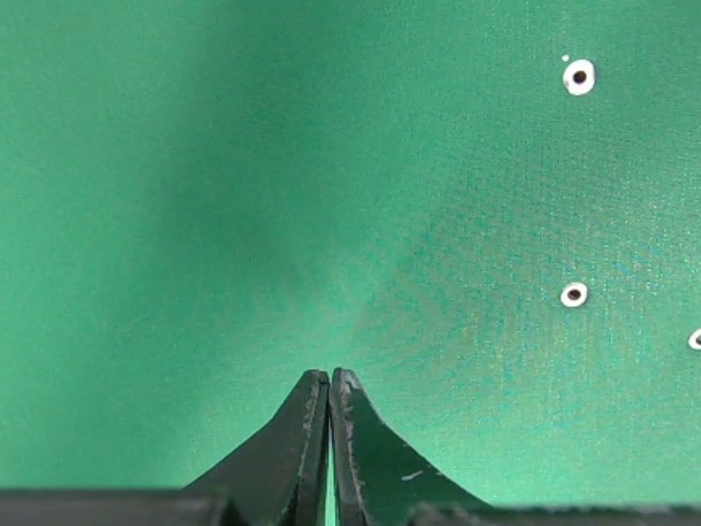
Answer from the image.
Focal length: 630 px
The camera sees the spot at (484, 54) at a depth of 5.6 inches.
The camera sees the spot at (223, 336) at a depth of 7.0 inches.
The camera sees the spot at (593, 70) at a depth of 5.5 inches.
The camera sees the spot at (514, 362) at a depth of 6.8 inches.
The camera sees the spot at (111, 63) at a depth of 6.0 inches.
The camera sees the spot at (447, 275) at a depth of 6.4 inches.
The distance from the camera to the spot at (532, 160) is 5.9 inches.
